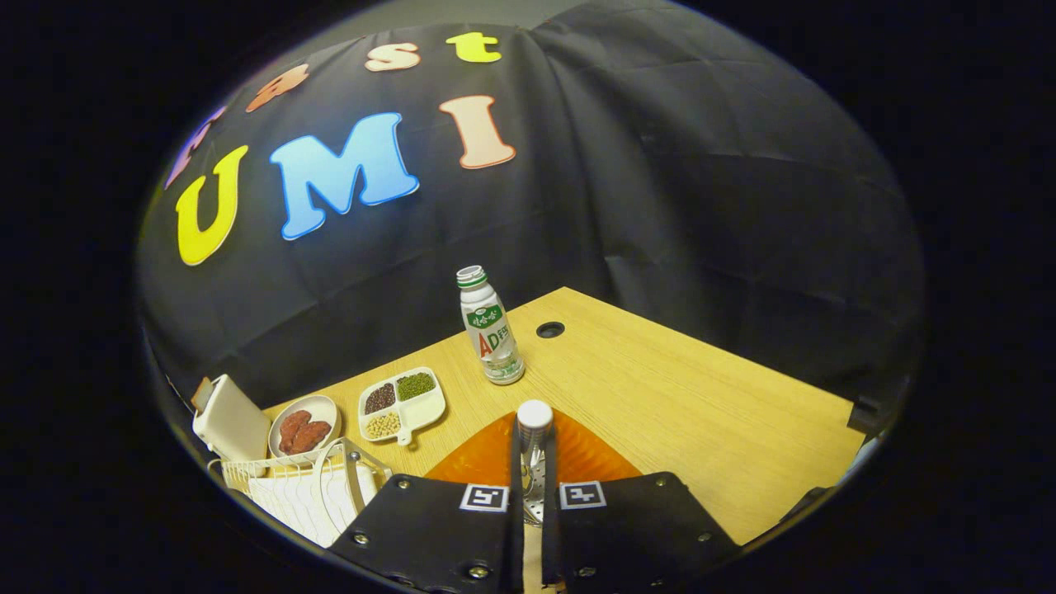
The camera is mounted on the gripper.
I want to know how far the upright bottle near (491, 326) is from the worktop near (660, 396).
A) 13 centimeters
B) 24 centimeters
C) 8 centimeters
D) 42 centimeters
B)
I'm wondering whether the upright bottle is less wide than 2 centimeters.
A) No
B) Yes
A)
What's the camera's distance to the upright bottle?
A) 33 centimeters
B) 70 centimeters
A)
